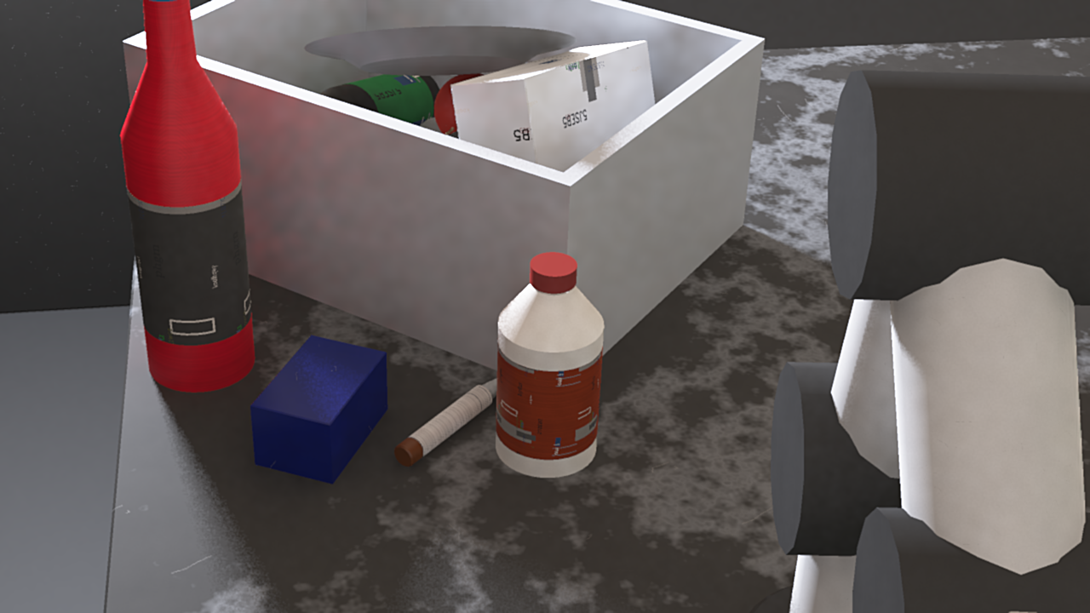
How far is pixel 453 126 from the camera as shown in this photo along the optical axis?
1.321 m

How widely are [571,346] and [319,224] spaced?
0.276 m

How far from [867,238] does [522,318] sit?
0.405m

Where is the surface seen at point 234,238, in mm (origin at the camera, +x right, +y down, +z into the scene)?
(-212, -46, 1093)

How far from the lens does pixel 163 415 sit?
3.647 ft

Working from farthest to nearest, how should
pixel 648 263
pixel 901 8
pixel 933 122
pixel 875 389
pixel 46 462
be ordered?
1. pixel 901 8
2. pixel 46 462
3. pixel 648 263
4. pixel 875 389
5. pixel 933 122

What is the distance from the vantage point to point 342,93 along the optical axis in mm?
1363

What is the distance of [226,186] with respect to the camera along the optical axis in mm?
1067

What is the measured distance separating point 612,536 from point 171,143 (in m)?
0.380

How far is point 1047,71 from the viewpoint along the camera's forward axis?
65.21 inches

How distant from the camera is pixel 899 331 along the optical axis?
2.217 feet

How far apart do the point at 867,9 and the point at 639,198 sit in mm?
3019

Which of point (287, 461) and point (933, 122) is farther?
point (287, 461)

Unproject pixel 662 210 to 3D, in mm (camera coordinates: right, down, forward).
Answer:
(88, -72, 1203)

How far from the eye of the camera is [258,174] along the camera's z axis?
1213mm

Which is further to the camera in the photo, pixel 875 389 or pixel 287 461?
pixel 287 461

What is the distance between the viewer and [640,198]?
1162 millimetres

